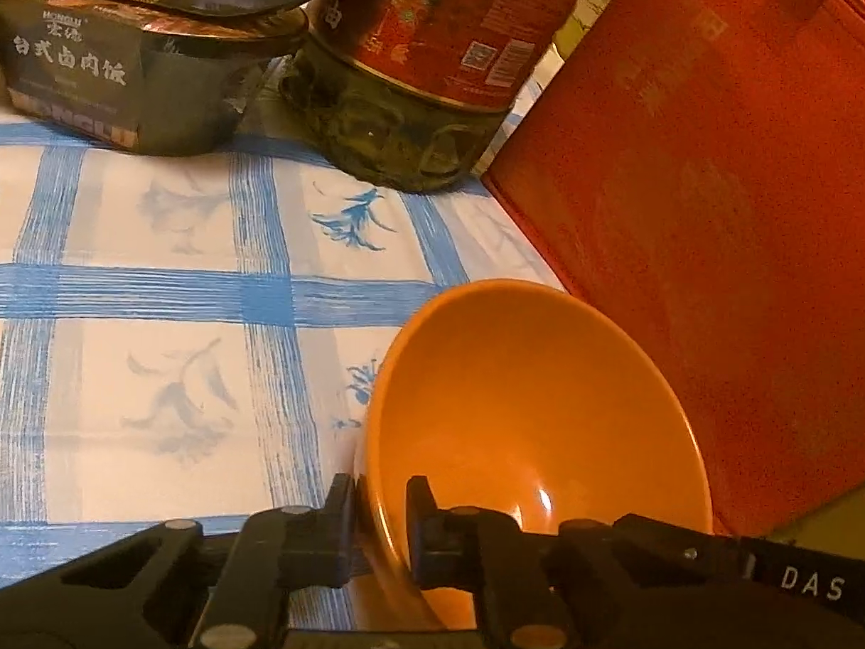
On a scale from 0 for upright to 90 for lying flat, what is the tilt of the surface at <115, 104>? 2 deg
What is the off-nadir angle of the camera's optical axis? 46 deg
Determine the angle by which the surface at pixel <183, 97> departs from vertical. 5 deg
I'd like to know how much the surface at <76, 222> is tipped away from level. 0 deg
